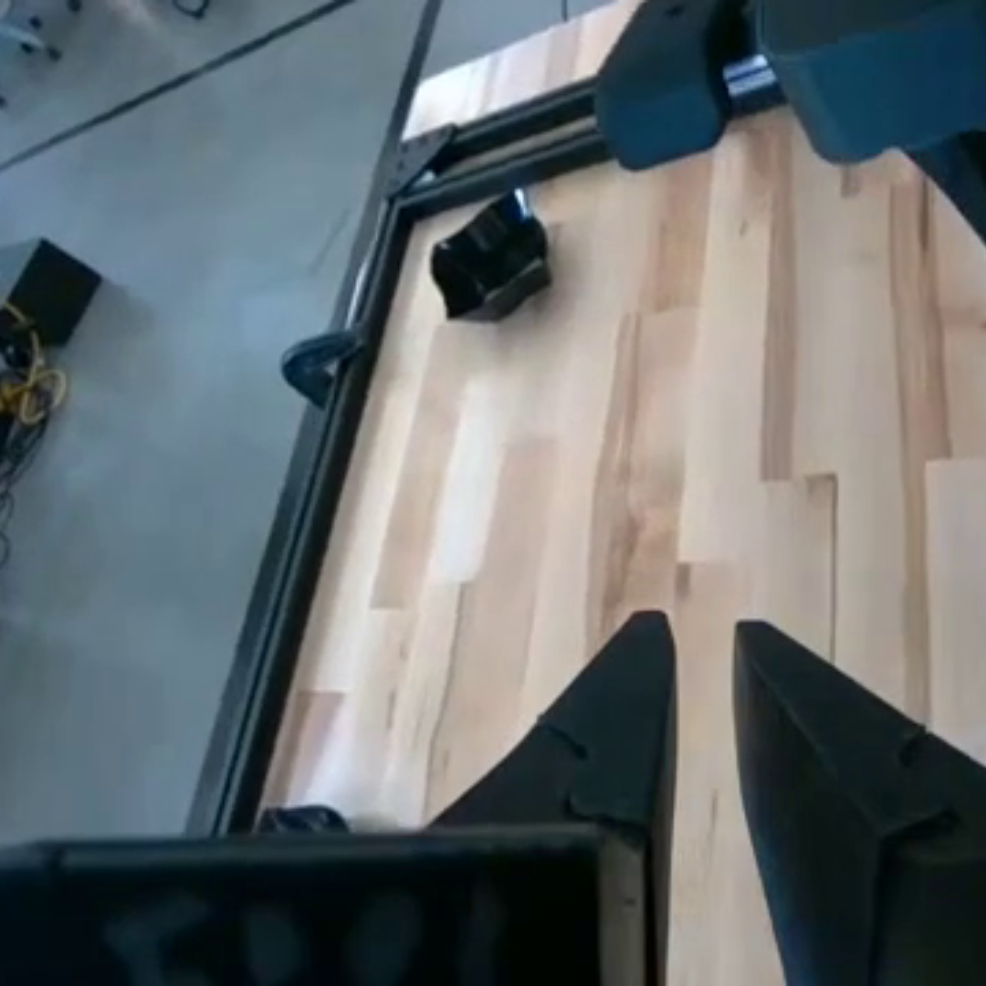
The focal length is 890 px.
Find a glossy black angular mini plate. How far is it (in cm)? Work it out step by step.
Pixel: (488, 261)
Edges: (444, 295), (544, 229)
Size in the image = √((544 − 444)² + (295 − 229)²) = 120 px
Real size ≈ 8.4 cm
Depth = focal length × real size ÷ size in the image = 890 × 8.4 ÷ 120 = 62.3 cm
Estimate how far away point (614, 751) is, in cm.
7.1
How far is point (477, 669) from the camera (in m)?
0.52
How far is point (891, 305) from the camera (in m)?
0.49
